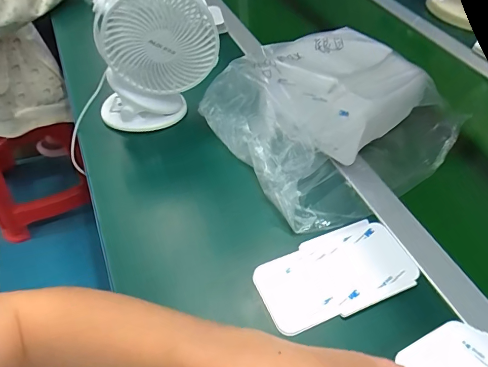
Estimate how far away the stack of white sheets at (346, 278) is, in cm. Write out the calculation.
Opposite edges: (266, 309), (401, 247)
True size ~ 15.3 cm
Size in the image = sqrt((401 - 266)**2 + (309 - 247)**2) = 149 px
Focal length ~ 390 px
Distance from the camera = focal length * true size / size in the image = 390 * 15.3 / 149 = 40.0 cm
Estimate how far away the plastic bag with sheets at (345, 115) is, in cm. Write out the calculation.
Opposite edges: (275, 43), (398, 195)
True size ~ 25.0 cm
Size in the image = sqrt((398 - 275)**2 + (195 - 43)**2) = 196 px
Distance from the camera = focal length * true size / size in the image = 390 * 25.0 / 196 = 49.7 cm
